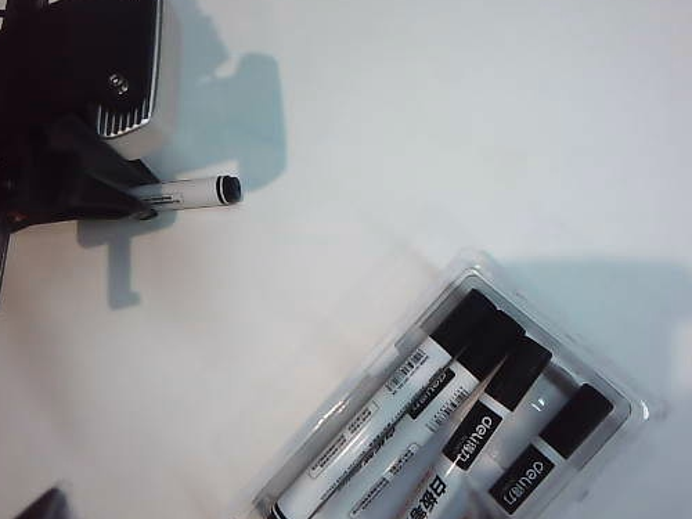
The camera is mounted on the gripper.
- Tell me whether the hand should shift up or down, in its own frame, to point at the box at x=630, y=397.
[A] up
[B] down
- B
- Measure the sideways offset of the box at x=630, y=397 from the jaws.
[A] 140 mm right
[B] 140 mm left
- A
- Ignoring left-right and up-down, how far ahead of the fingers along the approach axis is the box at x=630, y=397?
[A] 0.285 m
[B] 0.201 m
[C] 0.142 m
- C
